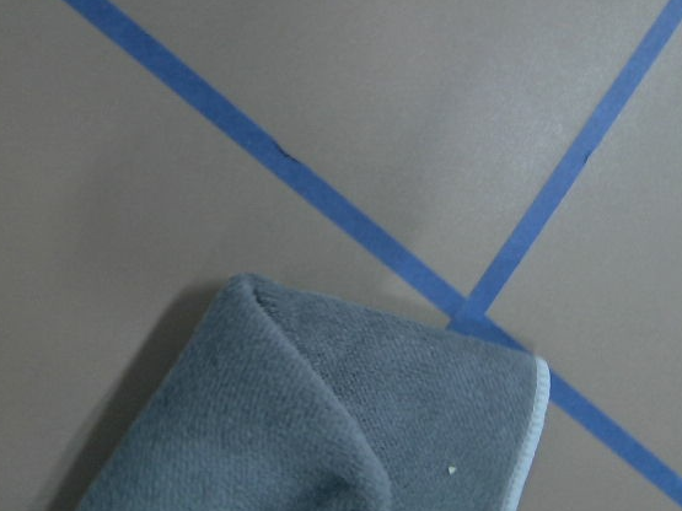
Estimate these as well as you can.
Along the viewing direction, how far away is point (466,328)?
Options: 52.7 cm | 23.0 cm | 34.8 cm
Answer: 23.0 cm
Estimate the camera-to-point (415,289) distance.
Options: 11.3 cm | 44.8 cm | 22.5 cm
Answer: 22.5 cm
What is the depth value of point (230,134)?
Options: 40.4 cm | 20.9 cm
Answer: 20.9 cm
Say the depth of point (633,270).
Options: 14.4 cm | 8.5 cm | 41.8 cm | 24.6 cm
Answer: 24.6 cm
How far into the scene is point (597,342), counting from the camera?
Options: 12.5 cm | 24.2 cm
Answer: 24.2 cm
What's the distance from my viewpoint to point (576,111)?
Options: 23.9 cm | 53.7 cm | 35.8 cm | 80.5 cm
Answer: 23.9 cm
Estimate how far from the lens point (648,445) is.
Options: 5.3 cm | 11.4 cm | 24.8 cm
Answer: 24.8 cm
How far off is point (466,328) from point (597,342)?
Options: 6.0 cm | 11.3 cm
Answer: 6.0 cm
